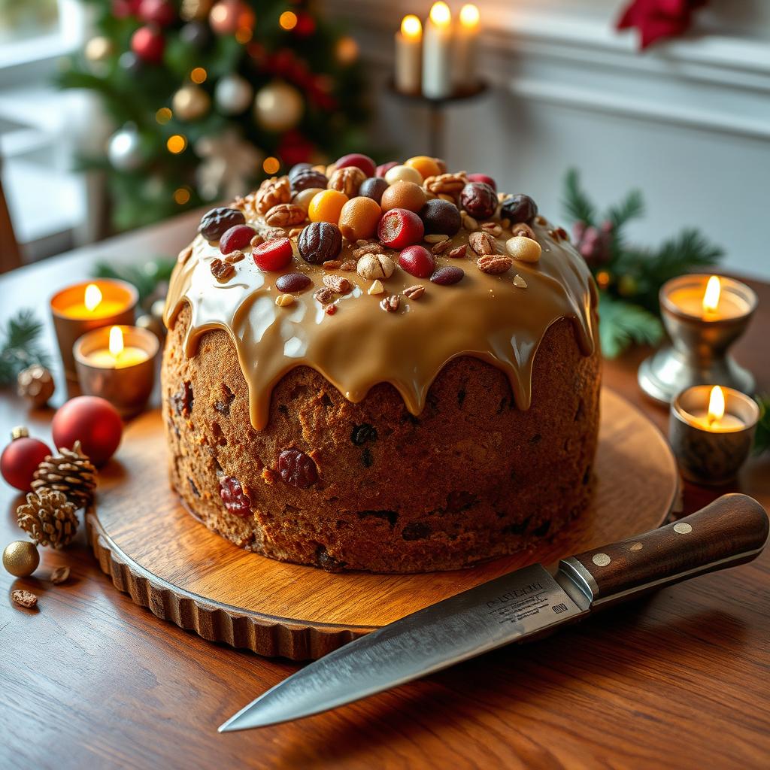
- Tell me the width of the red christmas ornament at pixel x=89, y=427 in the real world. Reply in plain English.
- My estimate is 1.9 in.
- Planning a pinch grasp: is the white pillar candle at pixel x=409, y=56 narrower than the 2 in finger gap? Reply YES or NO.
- YES
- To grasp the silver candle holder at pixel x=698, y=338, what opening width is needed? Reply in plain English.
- It measures about 3.2 in.
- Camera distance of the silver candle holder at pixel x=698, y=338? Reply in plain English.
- Somewhere near 43.7 in.
